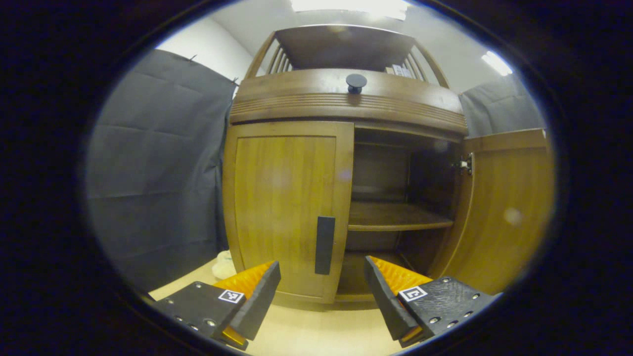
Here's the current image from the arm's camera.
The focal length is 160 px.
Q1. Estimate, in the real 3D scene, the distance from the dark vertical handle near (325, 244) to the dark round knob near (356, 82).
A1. Close to 37 centimetres.

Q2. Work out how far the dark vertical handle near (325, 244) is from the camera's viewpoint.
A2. 29 centimetres or so.

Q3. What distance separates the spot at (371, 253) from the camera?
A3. About 61 centimetres from the camera.

